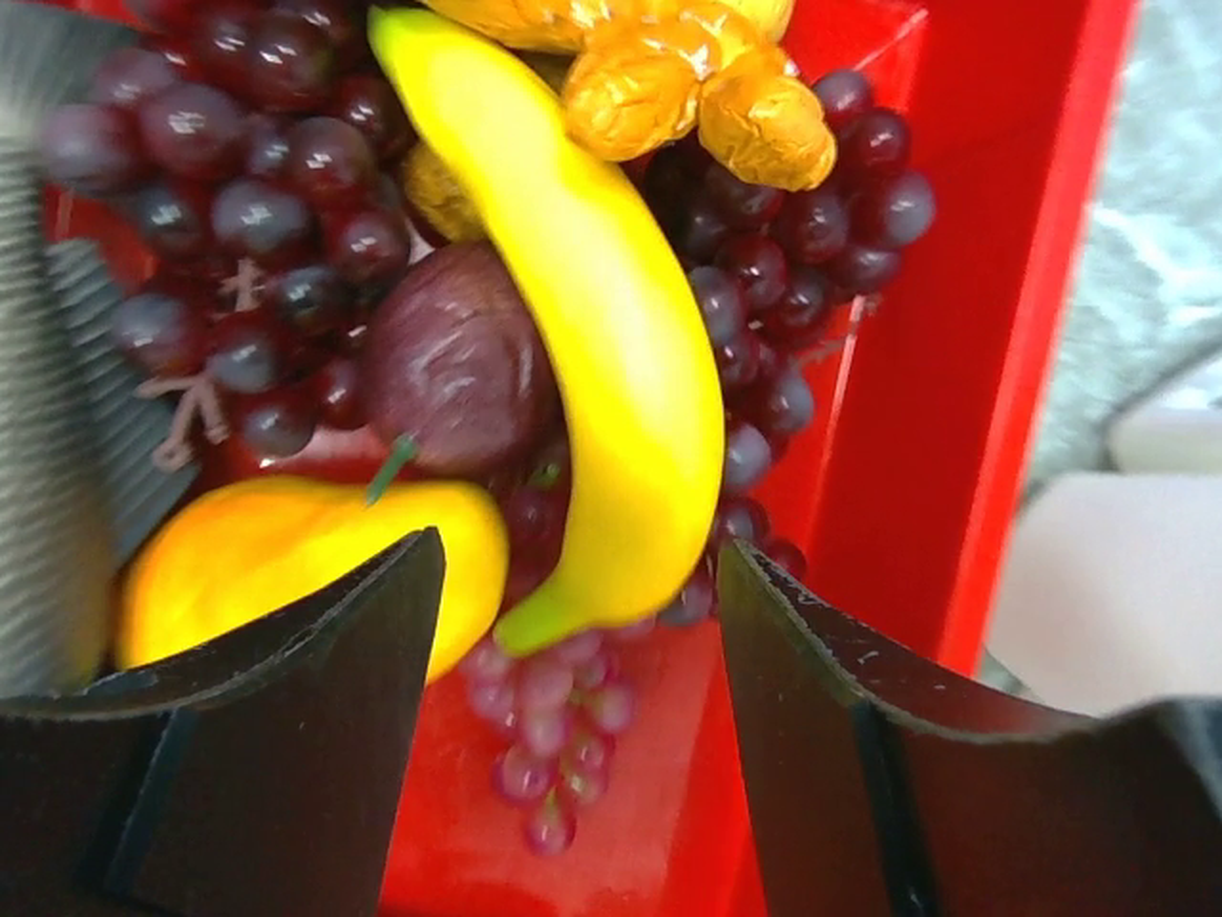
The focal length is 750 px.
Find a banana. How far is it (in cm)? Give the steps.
Position in the image: (583, 247)
Endpoints: (511, 53), (631, 621)
Size in pixels = √((631 − 511)² + (621 − 53)²) = 581 px
True size ≈ 13.2 cm
Distance = focal length × true size ÷ size in pixels = 750 × 13.2 ÷ 581 = 17.0 cm
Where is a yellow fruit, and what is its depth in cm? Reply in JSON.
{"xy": [260, 543], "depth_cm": 18.1}
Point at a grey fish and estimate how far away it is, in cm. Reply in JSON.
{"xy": [79, 511], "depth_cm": 17.0}
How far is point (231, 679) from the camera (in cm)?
7.6
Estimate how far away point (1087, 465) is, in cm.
29.1
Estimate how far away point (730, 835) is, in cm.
28.0
